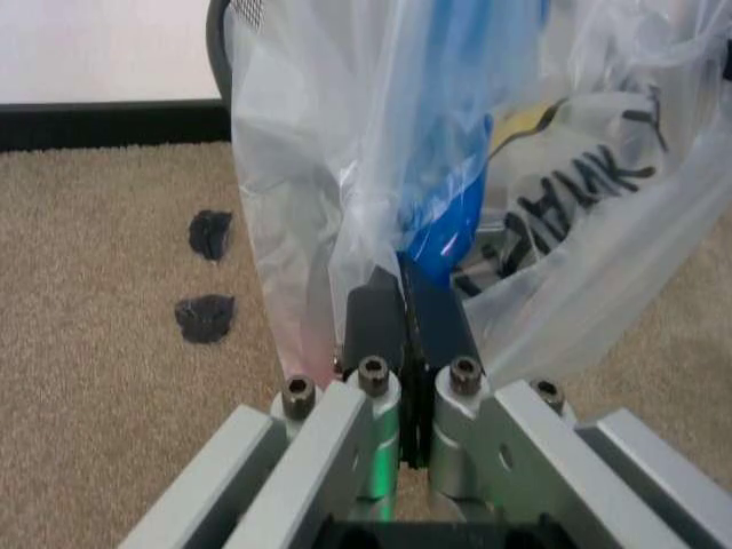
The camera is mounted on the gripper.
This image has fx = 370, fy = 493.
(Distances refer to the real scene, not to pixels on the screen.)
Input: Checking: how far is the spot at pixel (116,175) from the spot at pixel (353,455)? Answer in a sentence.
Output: From the spot at pixel (116,175) to the spot at pixel (353,455) it is 21.2 inches.
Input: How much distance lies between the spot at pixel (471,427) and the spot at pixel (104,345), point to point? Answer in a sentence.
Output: The direct distance between the spot at pixel (471,427) and the spot at pixel (104,345) works out to 16.3 inches.
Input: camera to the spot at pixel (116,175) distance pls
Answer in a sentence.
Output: Judging by eye, the spot at pixel (116,175) is 19.1 inches from the camera.
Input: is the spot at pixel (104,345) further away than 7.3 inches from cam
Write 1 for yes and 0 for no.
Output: 1
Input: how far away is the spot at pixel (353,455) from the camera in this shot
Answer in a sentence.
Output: The spot at pixel (353,455) lies at roughly 3.0 inches from the camera.
